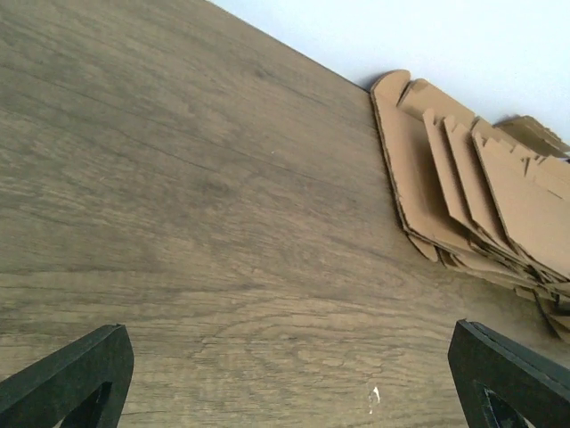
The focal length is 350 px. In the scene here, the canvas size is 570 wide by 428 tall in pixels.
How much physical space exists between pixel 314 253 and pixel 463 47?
0.442m

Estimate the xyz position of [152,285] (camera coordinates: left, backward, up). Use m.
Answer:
(0.094, -0.240, -0.047)

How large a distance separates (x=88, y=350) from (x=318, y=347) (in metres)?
0.238

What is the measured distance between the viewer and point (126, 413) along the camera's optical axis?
0.652 ft

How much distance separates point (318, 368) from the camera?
11.07 inches

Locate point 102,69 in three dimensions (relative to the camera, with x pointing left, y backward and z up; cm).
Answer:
(16.2, -30.2, 12.9)

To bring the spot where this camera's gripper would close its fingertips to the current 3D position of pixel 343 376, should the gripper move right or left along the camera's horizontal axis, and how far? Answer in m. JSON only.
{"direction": "right", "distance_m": 0.045}

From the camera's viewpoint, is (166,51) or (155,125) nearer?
(155,125)

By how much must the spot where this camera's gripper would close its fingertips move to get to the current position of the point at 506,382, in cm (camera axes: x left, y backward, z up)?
(-4.5, 2.3, 0.0)

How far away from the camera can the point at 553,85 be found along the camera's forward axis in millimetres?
614

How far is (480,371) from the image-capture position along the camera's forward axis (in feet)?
0.266

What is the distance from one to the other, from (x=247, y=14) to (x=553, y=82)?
0.541 metres

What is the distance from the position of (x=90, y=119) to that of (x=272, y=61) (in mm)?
261

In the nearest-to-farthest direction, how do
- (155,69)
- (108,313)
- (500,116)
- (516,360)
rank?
(516,360) → (108,313) → (155,69) → (500,116)

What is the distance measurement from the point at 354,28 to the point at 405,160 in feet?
0.683

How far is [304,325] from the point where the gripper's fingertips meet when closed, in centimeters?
20.6

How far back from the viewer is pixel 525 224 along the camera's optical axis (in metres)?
0.523

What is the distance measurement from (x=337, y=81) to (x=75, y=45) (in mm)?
353

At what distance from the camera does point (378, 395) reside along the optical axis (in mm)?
301

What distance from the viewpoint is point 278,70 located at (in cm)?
45.3

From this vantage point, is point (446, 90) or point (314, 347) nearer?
point (314, 347)

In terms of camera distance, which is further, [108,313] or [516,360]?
[108,313]

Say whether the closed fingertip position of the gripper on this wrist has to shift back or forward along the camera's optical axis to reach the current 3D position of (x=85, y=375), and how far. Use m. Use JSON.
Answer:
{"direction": "back", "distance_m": 0.020}

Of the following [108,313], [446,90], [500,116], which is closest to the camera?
[108,313]

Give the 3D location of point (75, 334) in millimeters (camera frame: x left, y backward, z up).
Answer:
(125, -202, -69)

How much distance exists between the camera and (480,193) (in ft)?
1.586

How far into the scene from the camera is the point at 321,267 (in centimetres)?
33.4
